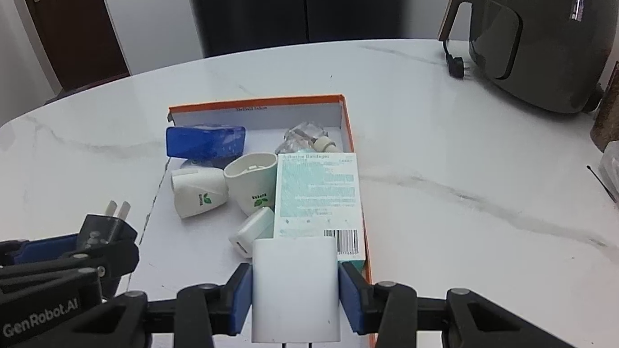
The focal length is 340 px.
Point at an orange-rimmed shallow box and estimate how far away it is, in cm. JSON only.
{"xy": [344, 127], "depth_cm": 38.2}
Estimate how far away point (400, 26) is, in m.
1.333
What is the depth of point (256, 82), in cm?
53.0
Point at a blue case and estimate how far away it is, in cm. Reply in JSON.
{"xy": [205, 141], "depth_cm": 33.2}
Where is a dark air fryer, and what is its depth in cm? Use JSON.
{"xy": [549, 22], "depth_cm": 33.1}
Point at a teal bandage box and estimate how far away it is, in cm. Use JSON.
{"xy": [319, 196], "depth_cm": 27.0}
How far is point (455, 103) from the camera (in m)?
0.458
